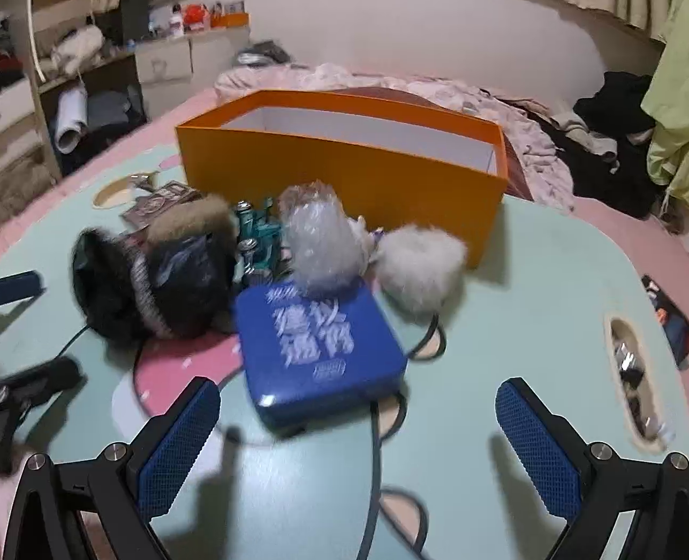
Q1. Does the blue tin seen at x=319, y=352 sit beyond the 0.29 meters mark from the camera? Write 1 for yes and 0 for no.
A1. 0

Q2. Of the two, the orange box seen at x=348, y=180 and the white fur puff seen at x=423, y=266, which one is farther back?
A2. orange box

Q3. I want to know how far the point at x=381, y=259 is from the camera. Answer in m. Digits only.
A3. 0.187

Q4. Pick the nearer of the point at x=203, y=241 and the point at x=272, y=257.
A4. point at x=203, y=241

